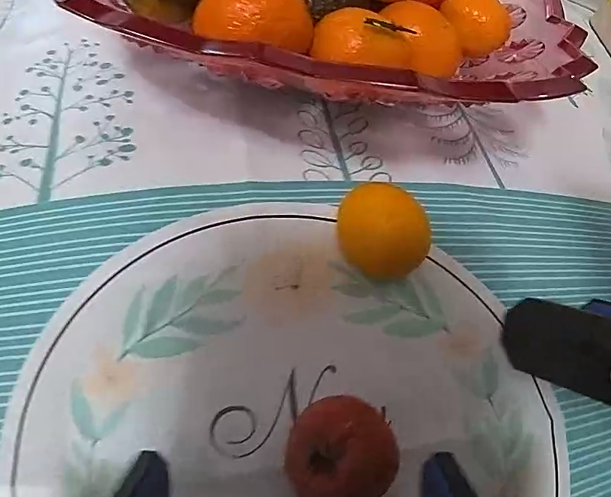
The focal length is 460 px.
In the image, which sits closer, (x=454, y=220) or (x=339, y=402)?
(x=339, y=402)

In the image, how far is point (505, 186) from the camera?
0.217m

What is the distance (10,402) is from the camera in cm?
12.5

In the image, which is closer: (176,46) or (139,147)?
(176,46)

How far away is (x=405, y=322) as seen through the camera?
165 mm

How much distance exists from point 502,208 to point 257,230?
11.7cm

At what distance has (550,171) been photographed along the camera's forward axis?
23.3 cm

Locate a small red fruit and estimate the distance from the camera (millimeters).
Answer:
(341, 455), 110 millimeters

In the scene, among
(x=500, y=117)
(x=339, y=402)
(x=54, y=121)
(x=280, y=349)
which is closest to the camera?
(x=339, y=402)

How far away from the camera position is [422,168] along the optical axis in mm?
210

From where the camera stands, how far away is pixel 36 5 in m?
0.261

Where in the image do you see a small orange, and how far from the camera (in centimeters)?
(383, 230), 15.2 centimeters

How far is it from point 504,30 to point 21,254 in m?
0.247

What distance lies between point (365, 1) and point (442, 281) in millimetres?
134

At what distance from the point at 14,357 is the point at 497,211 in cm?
21.2

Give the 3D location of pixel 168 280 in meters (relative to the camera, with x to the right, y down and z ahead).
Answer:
(-0.049, 0.010, 0.158)

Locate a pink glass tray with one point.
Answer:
(441, 87)

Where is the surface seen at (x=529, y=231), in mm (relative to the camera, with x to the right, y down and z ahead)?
(107, -12, 203)

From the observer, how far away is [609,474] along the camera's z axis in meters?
0.144

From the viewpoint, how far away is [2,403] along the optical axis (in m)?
0.124
